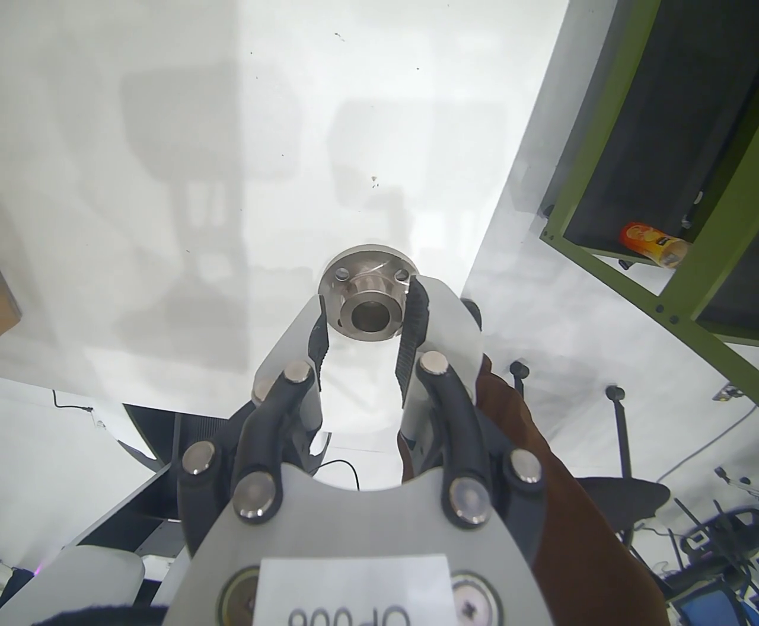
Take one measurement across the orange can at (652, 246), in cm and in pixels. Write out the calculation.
Real size ≈ 6.4 cm
Endpoints: (647, 258), (659, 230)
Size in the image = √((659 - 647)² + (258 - 230)²) = 30 px
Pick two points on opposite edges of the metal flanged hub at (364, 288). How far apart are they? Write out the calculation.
Real size ≈ 4.7 cm
Endpoints: (350, 337), (378, 244)
Size in the image = √((378 - 350)² + (337 - 244)²) = 97 px
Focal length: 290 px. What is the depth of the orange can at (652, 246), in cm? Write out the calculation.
Distance from the camera = focal length × real size / size in the image = 290 × 6.4 / 30 = 61.9 cm
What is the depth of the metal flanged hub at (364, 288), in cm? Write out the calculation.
Distance from the camera = focal length × real size / size in the image = 290 × 4.7 / 97 = 14.1 cm
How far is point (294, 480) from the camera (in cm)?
6.0
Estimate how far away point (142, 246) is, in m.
0.14
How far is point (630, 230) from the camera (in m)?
0.62
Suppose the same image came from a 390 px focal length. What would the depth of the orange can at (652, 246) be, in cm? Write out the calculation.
Distance from the camera = focal length × real size / size in the image = 390 × 6.4 / 30 = 83.2 cm
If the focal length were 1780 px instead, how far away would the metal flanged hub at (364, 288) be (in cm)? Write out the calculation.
Distance from the camera = focal length × real size / size in the image = 1780 × 4.7 / 97 = 86.2 cm
